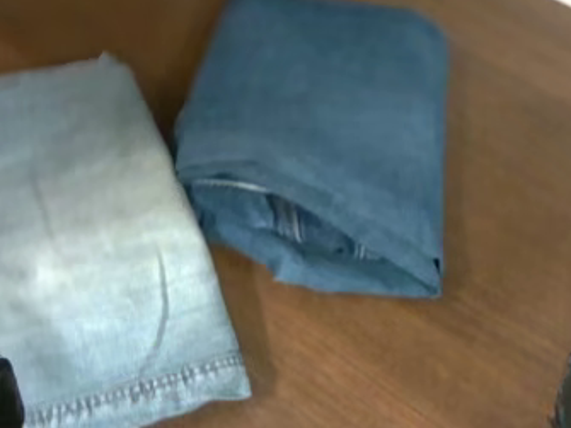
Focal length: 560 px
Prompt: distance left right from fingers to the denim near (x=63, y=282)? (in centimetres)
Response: left: 12.6 cm

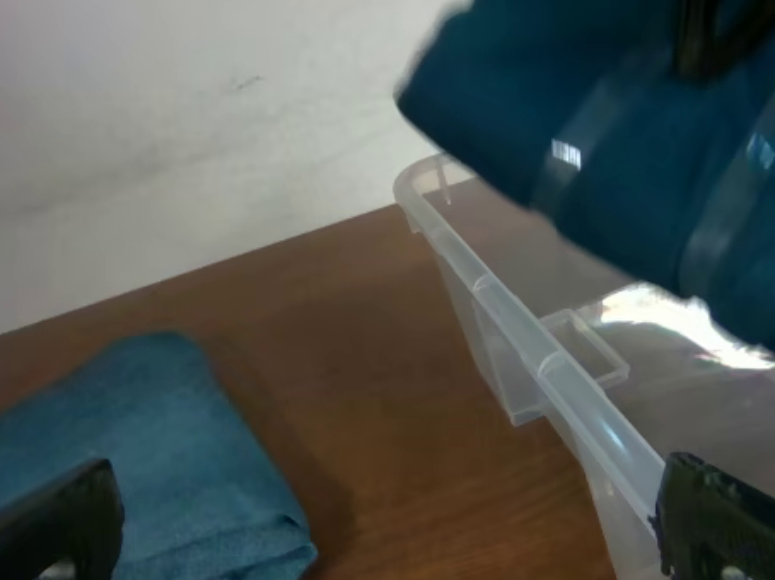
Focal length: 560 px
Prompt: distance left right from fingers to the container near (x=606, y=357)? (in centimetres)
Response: right: 12.3 cm

